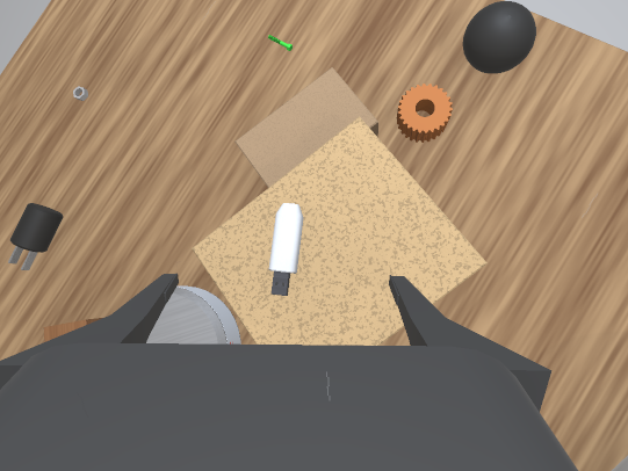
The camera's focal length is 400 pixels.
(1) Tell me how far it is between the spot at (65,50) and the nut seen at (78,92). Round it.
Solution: 4 cm
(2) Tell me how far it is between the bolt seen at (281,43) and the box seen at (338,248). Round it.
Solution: 18 cm
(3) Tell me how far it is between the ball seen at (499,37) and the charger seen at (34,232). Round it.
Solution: 34 cm
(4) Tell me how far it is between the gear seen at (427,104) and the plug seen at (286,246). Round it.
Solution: 15 cm
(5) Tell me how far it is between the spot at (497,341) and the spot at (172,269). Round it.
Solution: 23 cm
